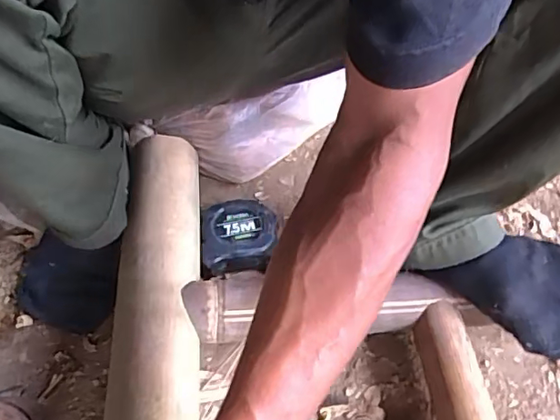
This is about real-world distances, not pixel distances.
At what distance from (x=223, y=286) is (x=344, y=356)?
201 mm

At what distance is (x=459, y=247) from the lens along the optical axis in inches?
18.81

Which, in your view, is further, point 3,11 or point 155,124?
point 155,124

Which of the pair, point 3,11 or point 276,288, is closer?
point 3,11

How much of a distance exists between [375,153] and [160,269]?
266 mm

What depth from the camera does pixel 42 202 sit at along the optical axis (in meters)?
0.376

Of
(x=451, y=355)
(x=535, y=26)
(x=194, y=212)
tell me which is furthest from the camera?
(x=194, y=212)

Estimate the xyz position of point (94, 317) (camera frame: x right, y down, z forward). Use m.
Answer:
(-0.185, 0.107, 0.528)

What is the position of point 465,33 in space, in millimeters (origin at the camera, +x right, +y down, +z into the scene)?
(87, -83, 268)

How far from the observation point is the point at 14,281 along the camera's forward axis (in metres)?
0.566

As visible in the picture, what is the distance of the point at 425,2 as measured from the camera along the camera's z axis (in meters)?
0.247

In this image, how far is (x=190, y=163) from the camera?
60.2 cm

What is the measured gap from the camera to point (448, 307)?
0.498 metres

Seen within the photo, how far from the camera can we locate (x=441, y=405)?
454 mm

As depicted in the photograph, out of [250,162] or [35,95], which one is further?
[250,162]

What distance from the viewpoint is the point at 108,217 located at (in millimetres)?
479

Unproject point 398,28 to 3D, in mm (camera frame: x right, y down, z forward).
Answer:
(53, -82, 257)

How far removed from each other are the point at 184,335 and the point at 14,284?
0.226 metres

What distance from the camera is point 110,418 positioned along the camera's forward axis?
422 mm

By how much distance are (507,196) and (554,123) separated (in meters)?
0.072

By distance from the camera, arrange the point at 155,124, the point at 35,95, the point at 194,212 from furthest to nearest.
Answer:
the point at 155,124 → the point at 194,212 → the point at 35,95

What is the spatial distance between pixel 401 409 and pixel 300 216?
25.9cm

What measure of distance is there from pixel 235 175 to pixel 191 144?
0.066 m
